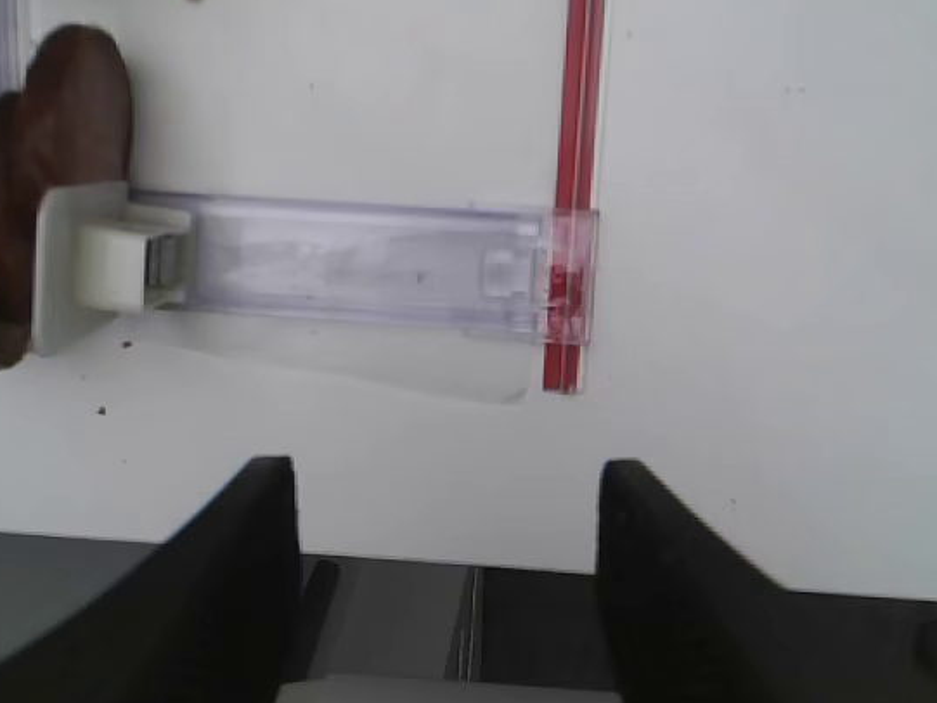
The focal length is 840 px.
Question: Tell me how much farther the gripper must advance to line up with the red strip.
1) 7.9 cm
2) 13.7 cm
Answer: 2

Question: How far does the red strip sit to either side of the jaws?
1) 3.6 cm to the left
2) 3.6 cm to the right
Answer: 2

